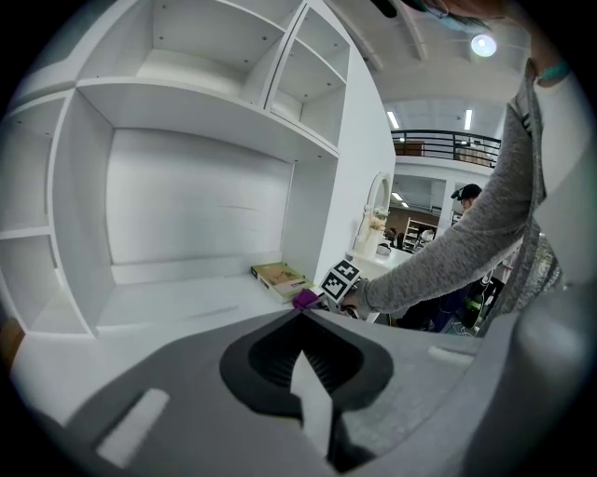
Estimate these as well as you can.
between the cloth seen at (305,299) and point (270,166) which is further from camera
Point (270,166)
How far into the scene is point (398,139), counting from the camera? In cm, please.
286.7 centimetres
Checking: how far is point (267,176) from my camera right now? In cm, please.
54.5 centimetres
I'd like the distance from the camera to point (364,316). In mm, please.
330 millimetres
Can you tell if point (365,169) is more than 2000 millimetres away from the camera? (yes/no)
No
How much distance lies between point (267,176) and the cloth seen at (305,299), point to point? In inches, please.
19.4 inches
